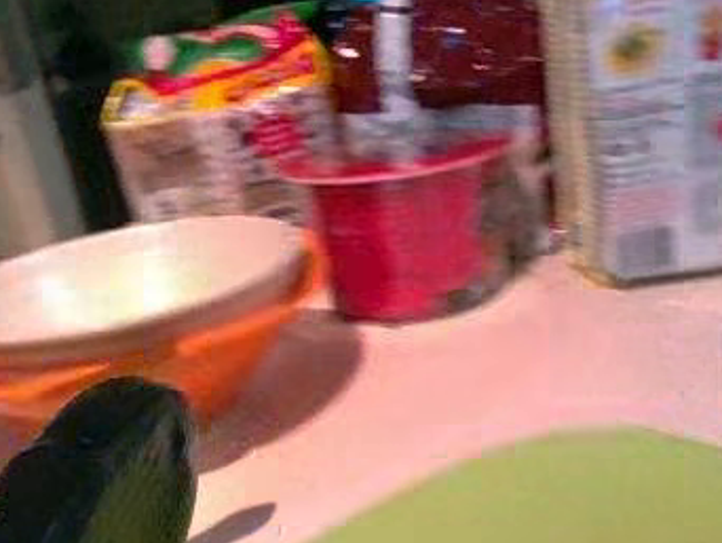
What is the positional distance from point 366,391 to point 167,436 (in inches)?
11.59

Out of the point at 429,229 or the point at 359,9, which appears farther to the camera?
the point at 359,9

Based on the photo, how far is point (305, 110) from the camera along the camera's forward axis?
0.537m

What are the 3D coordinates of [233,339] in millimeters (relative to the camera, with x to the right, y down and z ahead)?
(-48, 26, 325)

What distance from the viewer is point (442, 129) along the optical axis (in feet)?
1.697

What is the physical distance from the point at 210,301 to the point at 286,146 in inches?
9.36

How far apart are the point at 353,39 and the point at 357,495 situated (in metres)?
0.328

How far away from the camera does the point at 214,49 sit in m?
0.628

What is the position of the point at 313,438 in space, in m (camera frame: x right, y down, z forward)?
(-0.019, 0.068, 0.346)

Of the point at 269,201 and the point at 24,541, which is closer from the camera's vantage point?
the point at 24,541

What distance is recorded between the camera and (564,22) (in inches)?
16.98

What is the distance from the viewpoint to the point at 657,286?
44.1cm

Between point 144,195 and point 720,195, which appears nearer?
point 720,195

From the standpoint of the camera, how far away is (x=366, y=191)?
428 mm

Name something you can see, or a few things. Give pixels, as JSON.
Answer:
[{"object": "orange bowl", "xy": [96, 370]}, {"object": "white bowl", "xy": [117, 284]}]

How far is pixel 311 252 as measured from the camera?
38.5 centimetres

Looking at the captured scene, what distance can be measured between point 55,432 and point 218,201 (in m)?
0.479

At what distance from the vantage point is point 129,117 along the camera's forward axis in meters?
0.554
